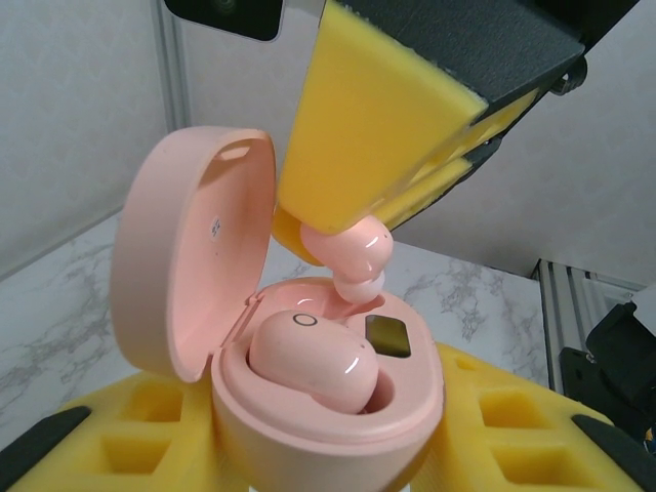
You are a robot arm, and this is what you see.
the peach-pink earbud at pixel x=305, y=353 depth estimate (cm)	5.8
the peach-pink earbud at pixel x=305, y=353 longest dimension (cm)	2.0
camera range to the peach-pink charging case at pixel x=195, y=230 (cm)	6.7
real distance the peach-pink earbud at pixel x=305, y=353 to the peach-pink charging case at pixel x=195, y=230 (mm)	28
